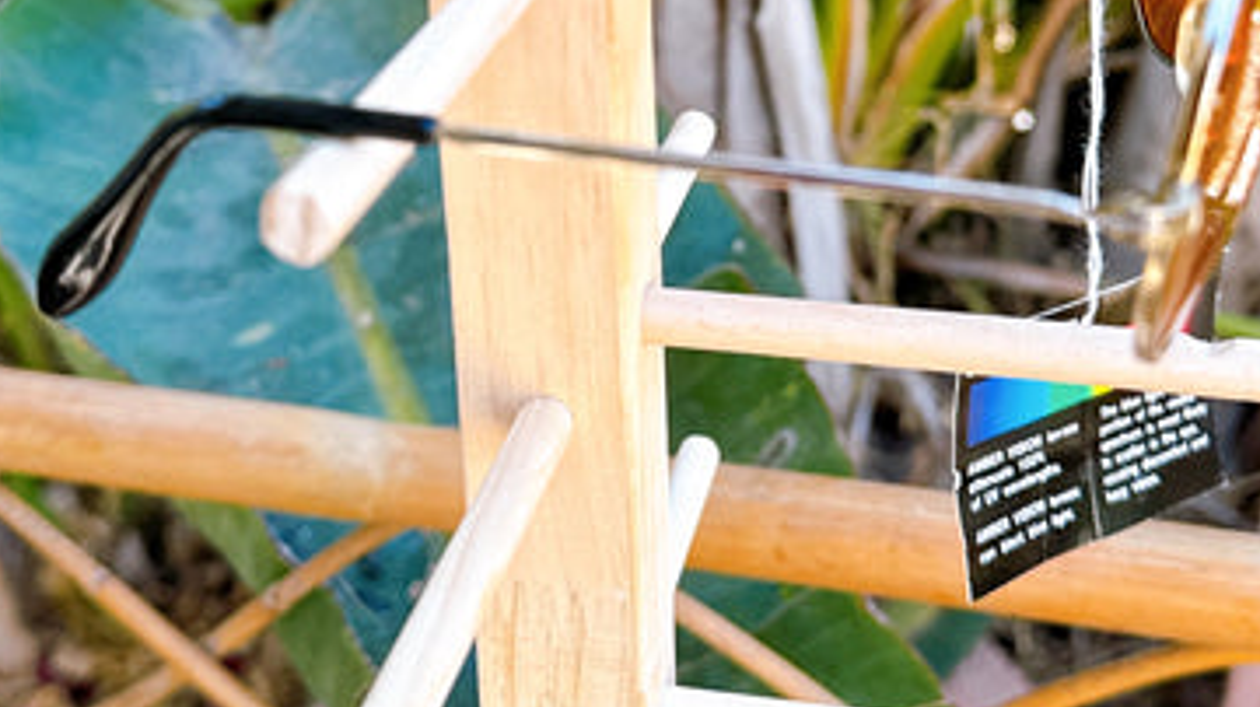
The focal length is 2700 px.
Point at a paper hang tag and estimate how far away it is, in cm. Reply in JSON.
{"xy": [1069, 467], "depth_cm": 38.6}
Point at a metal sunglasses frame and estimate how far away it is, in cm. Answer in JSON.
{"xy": [1121, 222], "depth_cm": 30.6}
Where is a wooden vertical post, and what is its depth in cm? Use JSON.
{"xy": [554, 260], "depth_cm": 36.7}
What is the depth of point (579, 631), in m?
0.40
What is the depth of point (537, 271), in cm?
36.9
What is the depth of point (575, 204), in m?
0.36
